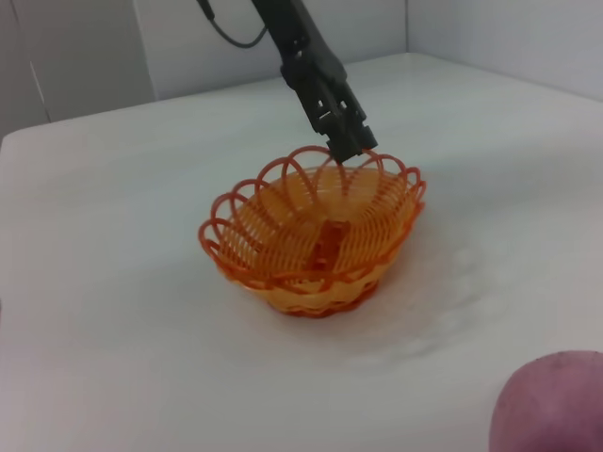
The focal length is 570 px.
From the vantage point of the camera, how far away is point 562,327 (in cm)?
28.3

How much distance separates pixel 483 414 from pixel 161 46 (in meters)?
0.693

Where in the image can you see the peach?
[551,406]

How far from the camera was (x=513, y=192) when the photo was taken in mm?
421

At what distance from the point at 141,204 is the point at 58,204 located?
79 millimetres

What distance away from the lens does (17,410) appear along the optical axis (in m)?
0.274

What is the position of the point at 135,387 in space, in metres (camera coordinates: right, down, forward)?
(-0.084, 0.078, 0.279)

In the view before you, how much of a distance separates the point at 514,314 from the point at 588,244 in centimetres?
8.8

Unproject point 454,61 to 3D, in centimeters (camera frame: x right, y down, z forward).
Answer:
(20.5, -23.2, 80.3)

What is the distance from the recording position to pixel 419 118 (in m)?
0.603

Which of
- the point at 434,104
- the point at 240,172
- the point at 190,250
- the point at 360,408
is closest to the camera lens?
the point at 360,408

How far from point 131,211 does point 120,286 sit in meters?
0.119

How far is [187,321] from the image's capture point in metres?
0.323

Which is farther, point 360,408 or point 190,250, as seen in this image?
point 190,250

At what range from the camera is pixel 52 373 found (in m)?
0.296

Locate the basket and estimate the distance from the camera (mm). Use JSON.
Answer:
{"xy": [316, 236], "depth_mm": 369}

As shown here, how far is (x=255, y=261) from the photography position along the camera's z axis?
1.149 feet

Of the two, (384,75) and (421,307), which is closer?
(421,307)

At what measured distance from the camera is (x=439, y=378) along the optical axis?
26.1 cm
